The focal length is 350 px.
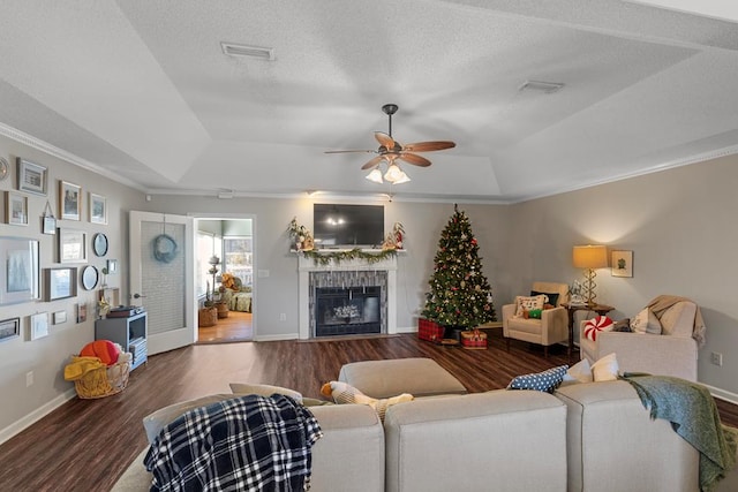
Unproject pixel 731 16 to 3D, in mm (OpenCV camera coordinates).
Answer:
(1389, -879, 1354)

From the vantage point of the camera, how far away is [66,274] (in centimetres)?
344

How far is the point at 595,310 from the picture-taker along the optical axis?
4461mm

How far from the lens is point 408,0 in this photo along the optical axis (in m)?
1.94

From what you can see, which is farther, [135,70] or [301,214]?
[301,214]

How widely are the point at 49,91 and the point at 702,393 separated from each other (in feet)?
13.6

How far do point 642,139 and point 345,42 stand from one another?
309cm

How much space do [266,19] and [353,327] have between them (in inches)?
192

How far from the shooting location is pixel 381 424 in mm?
1501

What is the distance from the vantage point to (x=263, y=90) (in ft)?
10.2

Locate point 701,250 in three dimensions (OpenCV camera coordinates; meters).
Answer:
(3.45, 0.05, 3.66)

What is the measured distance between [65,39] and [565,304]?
565 cm

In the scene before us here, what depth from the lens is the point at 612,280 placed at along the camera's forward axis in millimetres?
4703

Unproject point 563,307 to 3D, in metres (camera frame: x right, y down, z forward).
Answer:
(2.75, 0.86, 5.00)

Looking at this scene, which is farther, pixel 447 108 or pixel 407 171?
pixel 407 171

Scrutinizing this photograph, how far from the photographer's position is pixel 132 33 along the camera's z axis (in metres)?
2.25

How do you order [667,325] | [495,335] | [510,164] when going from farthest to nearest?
1. [495,335]
2. [510,164]
3. [667,325]

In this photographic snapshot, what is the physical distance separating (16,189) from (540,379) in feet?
13.4

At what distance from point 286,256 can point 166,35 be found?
396cm

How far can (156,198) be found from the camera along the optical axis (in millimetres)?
5500

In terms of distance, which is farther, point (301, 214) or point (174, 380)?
point (301, 214)

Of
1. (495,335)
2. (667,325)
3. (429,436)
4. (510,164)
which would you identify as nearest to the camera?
(429,436)

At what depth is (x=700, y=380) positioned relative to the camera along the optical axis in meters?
3.68
